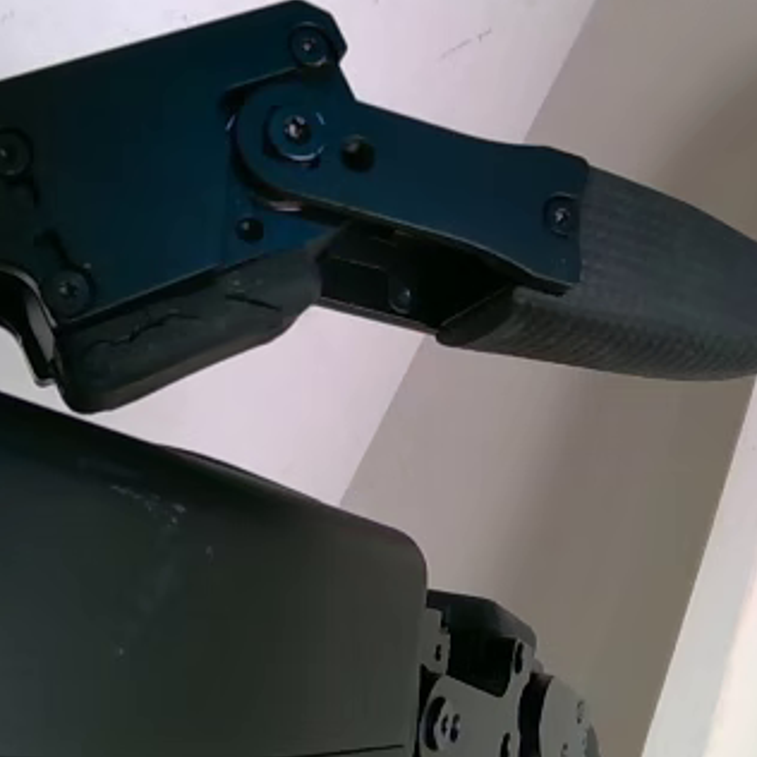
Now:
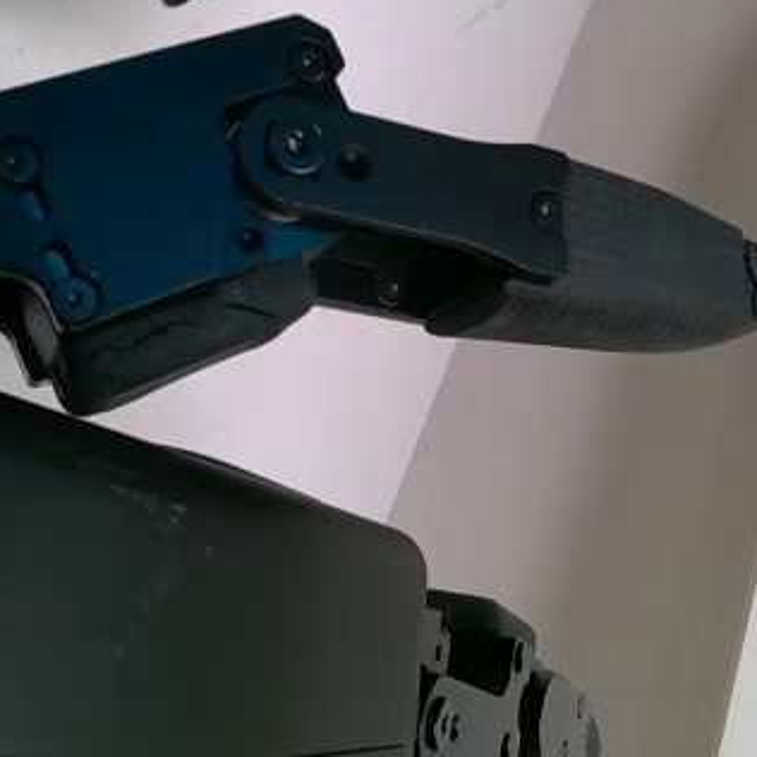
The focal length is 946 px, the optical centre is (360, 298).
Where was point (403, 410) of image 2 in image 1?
[353, 422]
